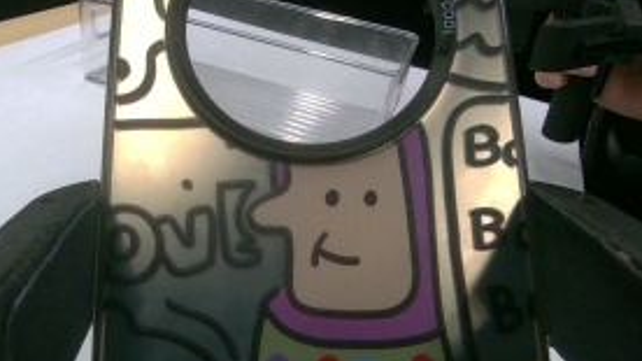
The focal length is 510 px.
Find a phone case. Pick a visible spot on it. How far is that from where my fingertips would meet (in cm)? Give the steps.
Where the fingertips would meet: at (307, 206), depth ~ 11.2 cm
Phone case: at (317, 324), depth ~ 7.7 cm
Ahead = object depth - fingertip depth = 7.7 - 11.2 = -3.5 cm
Right of the fingertips ~ -0.2 cm
Down from the fingertips ~ 1.6 cm
Distance = sqrt(ahead**2 + right**2 + down**2) = sqrt((-3.5)**2 + (-0.2)**2 + 1.6**2) = 3.9 cm
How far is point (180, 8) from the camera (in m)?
0.092
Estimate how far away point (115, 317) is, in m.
0.077
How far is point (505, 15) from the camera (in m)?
0.090
